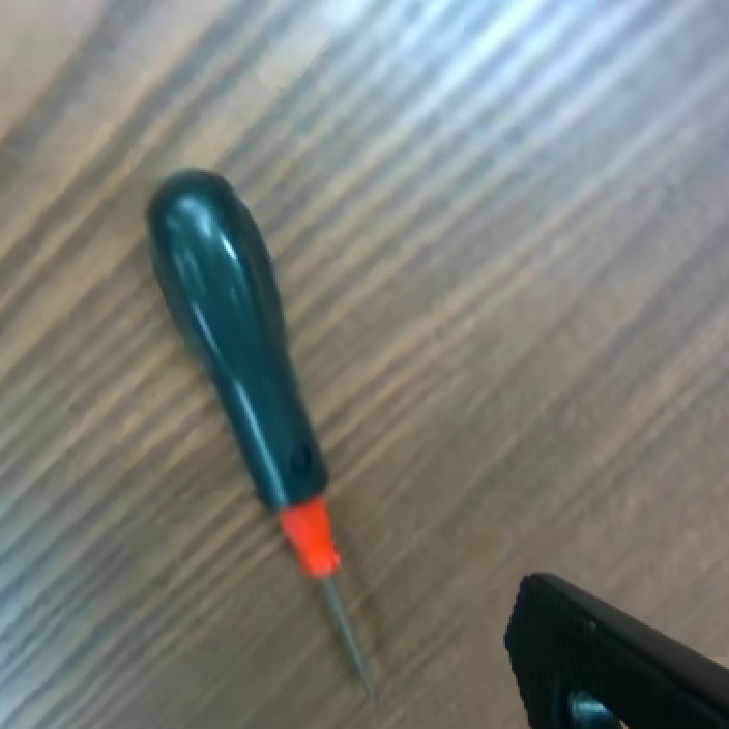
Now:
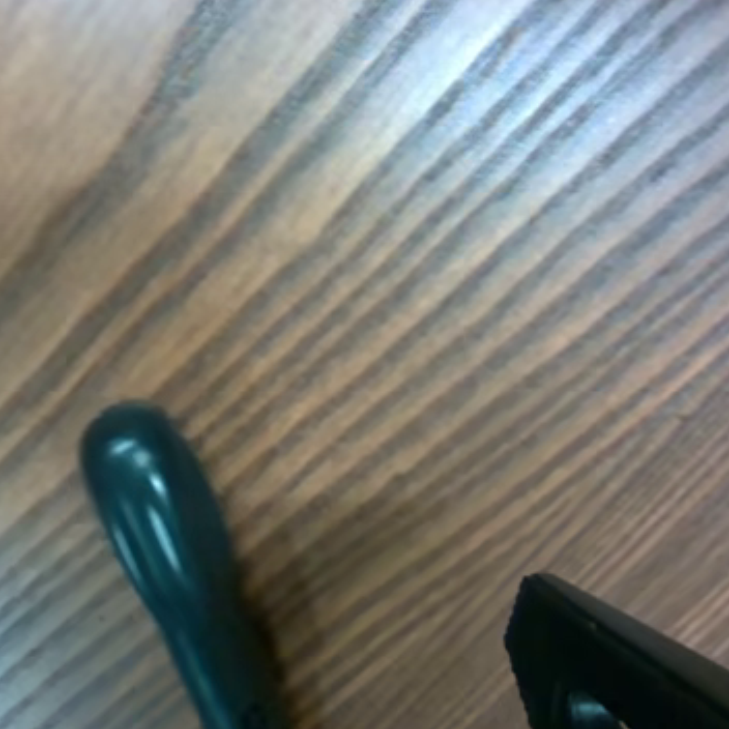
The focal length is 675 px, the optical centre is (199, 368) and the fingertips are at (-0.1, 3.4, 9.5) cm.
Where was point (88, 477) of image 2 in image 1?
[155, 238]
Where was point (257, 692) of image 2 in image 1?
[300, 437]
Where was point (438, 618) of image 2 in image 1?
[454, 380]
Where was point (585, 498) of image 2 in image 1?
[582, 267]
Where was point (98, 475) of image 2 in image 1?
[166, 233]
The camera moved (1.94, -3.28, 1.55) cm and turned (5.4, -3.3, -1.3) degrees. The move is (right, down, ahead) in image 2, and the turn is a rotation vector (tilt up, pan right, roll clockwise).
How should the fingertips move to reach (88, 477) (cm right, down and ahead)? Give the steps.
Same point in image 1: (155, 238)
Lens distortion: small
With the camera's turn undone = (155, 238) rotated by (-5.4, 3.3, 1.3) degrees = (196, 303)
Parallax in y = 303 − 477 = -174 px
Pixels from centre = 303 − 368 = -65 px
Depth = (focal length × move down − pixels from centre × move ahead) / parallax = (675 × (-3.28) − (-65) × 1.55) / (-174) = (-2214 − (-100.75)) / (-174) = -2113.25 / (-174) = 12.1 cm
Right of the camera = (x − centre x) × depth / focal length = (88 − 199) × 12.1 / 675 = -2.0 cm
Down from the camera = (y − centre y) × depth / focal length = (477 − 368) × 12.1 / 675 = 2.0 cm
Offset = (right, down, depth) − fingertips = (-2.0, 2.0, 12.1) − (-0.1, 3.4, 9.5) = (-1.9, -1.4, 2.6) cm
Would the fingertips close on that exact spot? no
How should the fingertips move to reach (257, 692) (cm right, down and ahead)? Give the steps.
Same point in image 1: (300, 437)
Lens distortion: small
With the camera's turn undone = (300, 437) rotated by (-5.4, 3.3, 1.3) degrees = (340, 506)
Parallax in y = 506 − 692 = -186 px
Pixels from centre = 506 − 368 = 138 px
Depth = (focal length × move down − pixels from centre × move ahead) / parallax = (675 × (-3.28) − 138 × 1.55) / (-186) = (-2214 − 213.9) / (-186) = -2427.9 / (-186) = 13.1 cm
Right of the camera = (x − centre x) × depth / focal length = (257 − 199) × 13.1 / 675 = 1.1 cm
Down from the camera = (y − centre y) × depth / focal length = (692 − 368) × 13.1 / 675 = 6.3 cm
Offset = (right, down, depth) − fingertips = (1.1, 6.3, 13.1) − (-0.1, 3.4, 9.5) = (1.2, 2.9, 3.6) cm
Would the fingertips close on that exact spot? no
